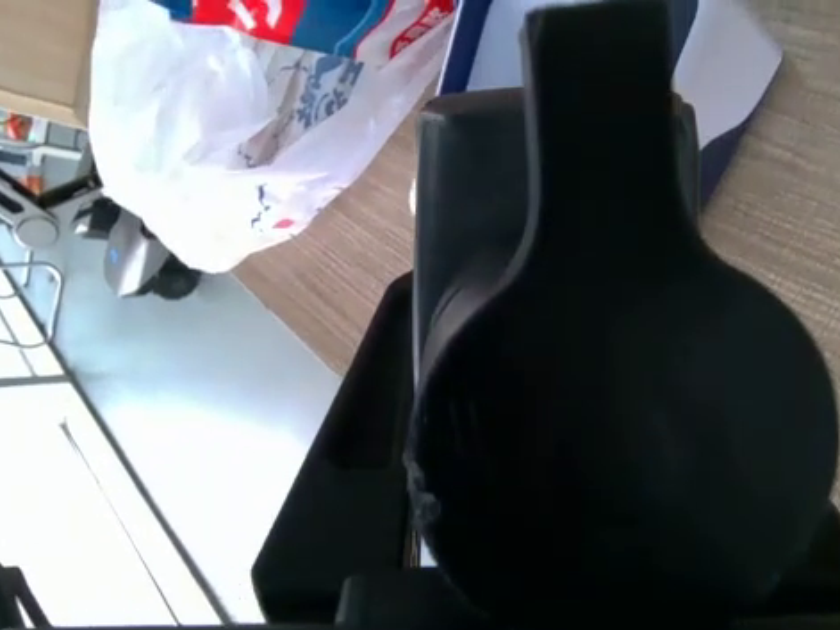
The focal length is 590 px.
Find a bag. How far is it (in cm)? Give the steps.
Pixel: (243, 124)
Edges: (92, 130), (376, 150)
Size in the image = √((376 − 92)² + (150 − 130)²) = 285 px
True size ≈ 15.1 cm
Distance from the camera = focal length × true size / size in the image = 590 × 15.1 / 285 = 31.3 cm
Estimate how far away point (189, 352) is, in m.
1.846
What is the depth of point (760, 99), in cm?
19.5
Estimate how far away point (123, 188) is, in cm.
31.2
